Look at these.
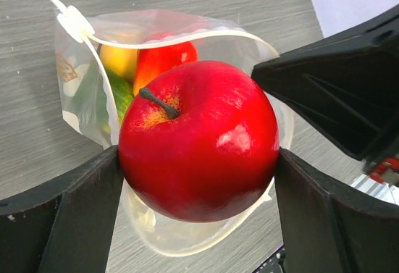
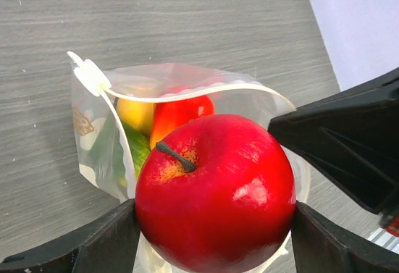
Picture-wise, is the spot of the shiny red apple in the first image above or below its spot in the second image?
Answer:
Above
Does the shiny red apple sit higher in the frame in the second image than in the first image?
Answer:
No
